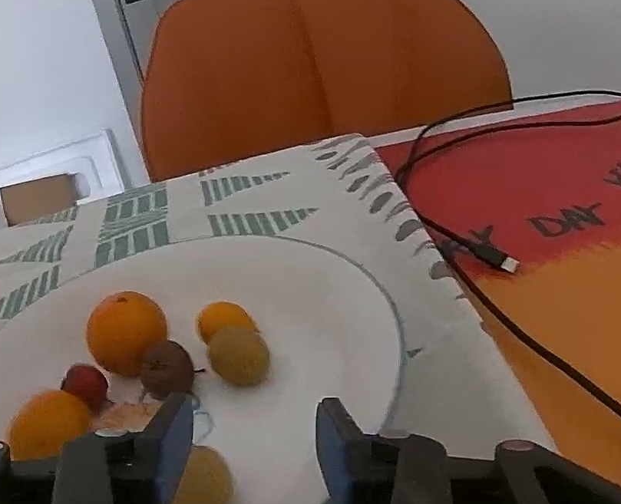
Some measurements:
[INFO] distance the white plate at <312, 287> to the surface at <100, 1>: 1531 millimetres
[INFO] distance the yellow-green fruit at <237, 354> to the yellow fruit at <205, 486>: 71 millimetres
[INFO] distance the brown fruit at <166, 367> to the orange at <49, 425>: 59 millimetres
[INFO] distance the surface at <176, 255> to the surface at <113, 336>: 65 millimetres
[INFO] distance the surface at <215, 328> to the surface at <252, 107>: 513 millimetres
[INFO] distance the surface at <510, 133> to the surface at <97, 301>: 369 millimetres
